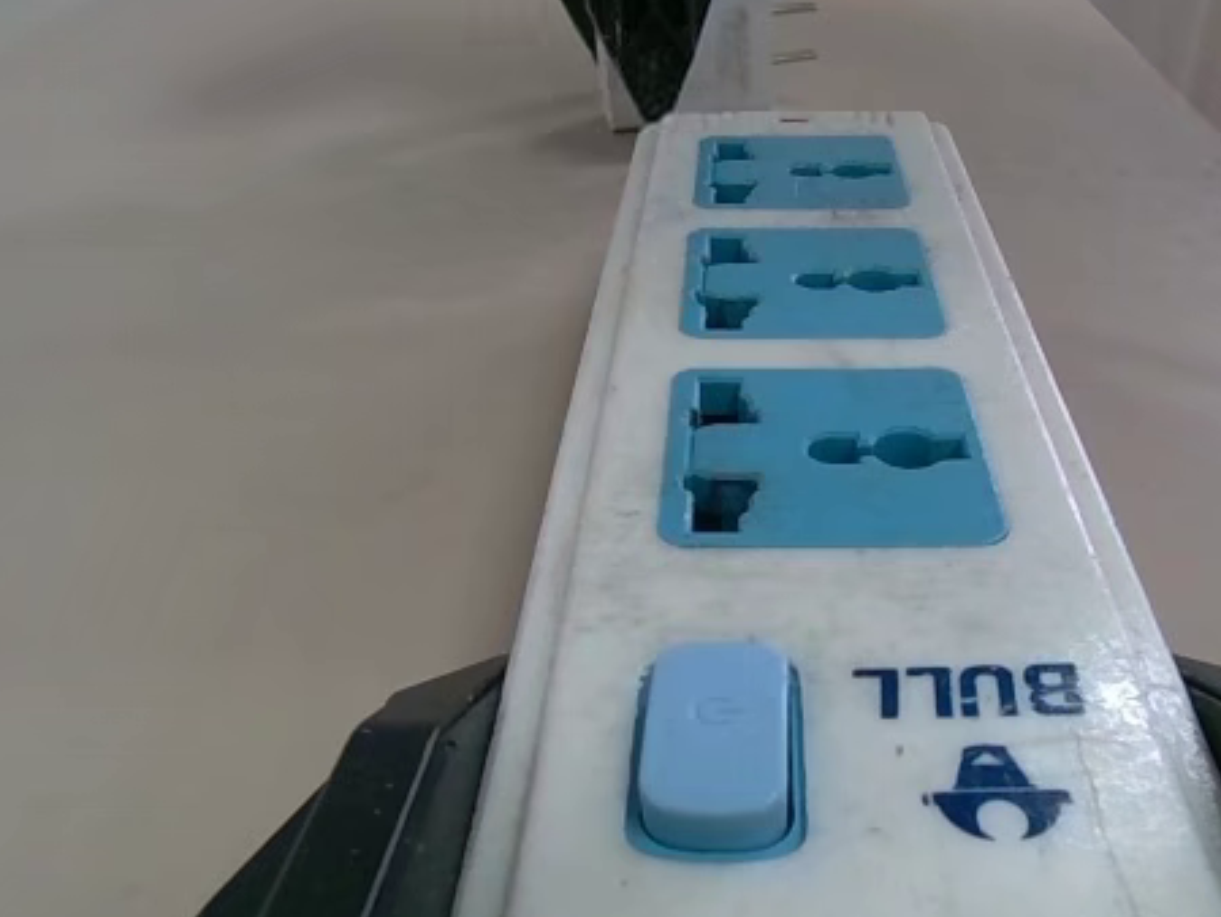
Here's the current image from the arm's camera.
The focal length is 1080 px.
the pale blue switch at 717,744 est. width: 1.1cm.
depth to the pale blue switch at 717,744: 7.7cm.
